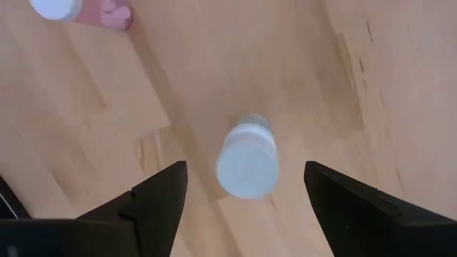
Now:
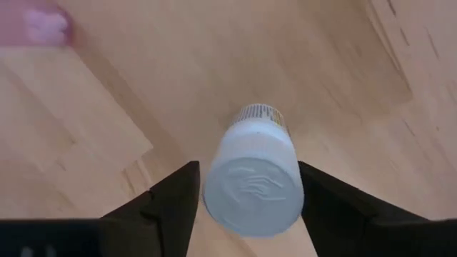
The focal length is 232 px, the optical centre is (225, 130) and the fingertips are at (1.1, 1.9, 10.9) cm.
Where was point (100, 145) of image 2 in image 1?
[126, 114]
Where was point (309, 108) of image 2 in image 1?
[293, 122]
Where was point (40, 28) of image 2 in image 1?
[110, 15]
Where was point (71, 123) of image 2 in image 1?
[107, 91]
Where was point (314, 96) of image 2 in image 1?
[299, 114]
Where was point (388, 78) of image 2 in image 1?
[351, 112]
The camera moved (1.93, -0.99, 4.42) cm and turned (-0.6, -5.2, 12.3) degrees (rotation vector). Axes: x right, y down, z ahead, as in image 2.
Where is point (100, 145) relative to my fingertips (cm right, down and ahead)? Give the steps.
In image 1: (126, 114)
Lens distortion: small
Corrected for the turn = (126, 114) rotated by (0.6, 5.2, -12.3) degrees = (149, 131)
Disparity in x = 149 - 100 = 49 px
Pixels from centre = 149 - 225 = -76 px
Depth = (focal length * move right - pixels from centre * move ahead) / disparity = (232 * 1.93 - (-76) * 4.42) / 49 = (447.76 - (-335.92)) / 49 = 783.68 / 49 = 16.0 cm
Right of the camera = (x - centre x) * depth / focal length = (100 - 225) * 16.0 / 232 = -8.6 cm
Down from the camera = (y - centre y) * depth / focal length = (145 - 130) * 16.0 / 232 = 1.0 cm
Offset = (right, down, depth) - fingertips = (-8.6, 1.0, 16.0) - (1.1, 1.9, 10.9) = (-9.7, -0.9, 5.1) cm
Between the fingers? no
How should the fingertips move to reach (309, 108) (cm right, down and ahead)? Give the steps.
In image 1: (293, 122)
Lens distortion: small
Corrected for the turn = (293, 122) rotated by (0.6, 5.2, -12.3) degrees = (313, 102)
Disparity in y = 102 - 108 = -6 px, too small to triangulate
Depth ~ 12.8 cm
Right of the camera = (x - centre x) * depth / focal length = (309 - 225) * 12.8 / 232 = 4.6 cm
Down from the camera = (y - centre y) * depth / focal length = (108 - 130) * 12.8 / 232 = -1.2 cm
Offset = (right, down, depth) - fingertips = (4.6, -1.2, 12.8) - (1.1, 1.9, 10.9) = (3.5, -3.1, 1.9) cm
Between the fingers? no
